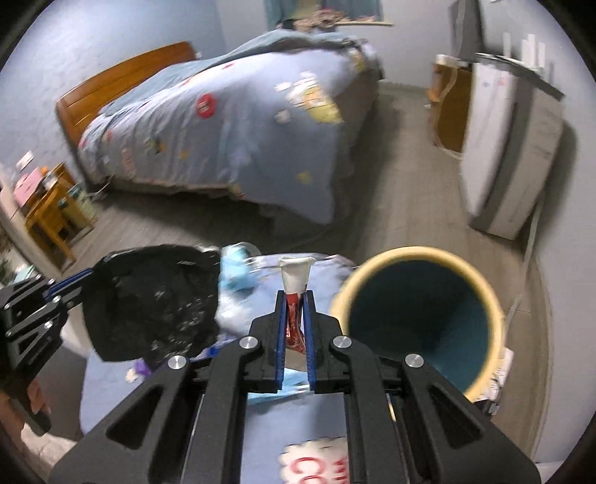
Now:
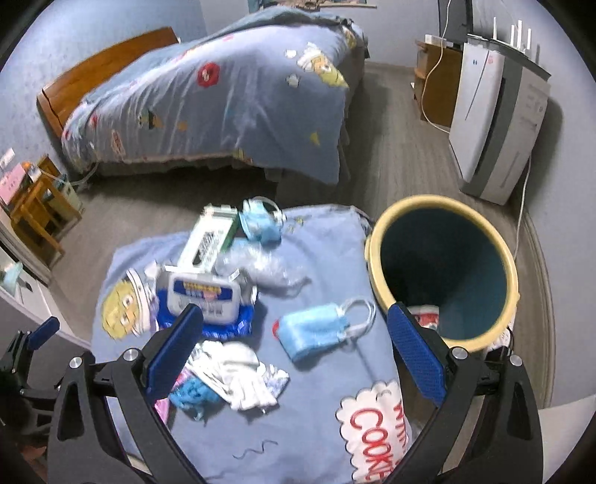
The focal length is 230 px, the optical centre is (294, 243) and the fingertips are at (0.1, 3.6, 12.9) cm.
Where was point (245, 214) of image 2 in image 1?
[225, 259]
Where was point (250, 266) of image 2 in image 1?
[220, 314]
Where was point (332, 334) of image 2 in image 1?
[284, 388]
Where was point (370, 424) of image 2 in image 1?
[310, 471]
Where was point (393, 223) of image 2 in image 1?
[370, 279]
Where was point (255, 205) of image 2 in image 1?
[235, 252]
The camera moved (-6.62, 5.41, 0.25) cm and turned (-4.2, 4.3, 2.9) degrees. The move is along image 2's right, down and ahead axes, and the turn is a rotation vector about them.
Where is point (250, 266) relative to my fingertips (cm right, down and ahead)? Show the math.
Same point in image 1: (220, 314)
Lens distortion: too large to triangulate
Depth ≈ 29.9 cm
Right of the camera = (x − centre x) × depth / focal length = (250 − 294) × 29.9 / 230 = -5.7 cm
Down from the camera = (y − centre y) × depth / focal length = (266 − 243) × 29.9 / 230 = 3.0 cm
Offset = (right, down, depth) − fingertips = (-5.7, 3.0, 29.9) − (0.1, 3.6, 12.9) = (-5.8, -0.6, 17.0) cm
Would closing now pinch that exact spot? no
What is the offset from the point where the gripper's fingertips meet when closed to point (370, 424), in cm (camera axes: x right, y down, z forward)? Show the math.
Same point in image 1: (310, 471)
Lens distortion: too large to triangulate
Depth ≈ 18.8 cm
Right of the camera ≈ 8.5 cm
Down from the camera ≈ 20.4 cm
Offset = (right, down, depth) − fingertips = (8.5, 20.4, 18.8) − (0.1, 3.6, 12.9) = (8.4, 16.8, 5.9) cm
Would closing now pinch that exact spot? no
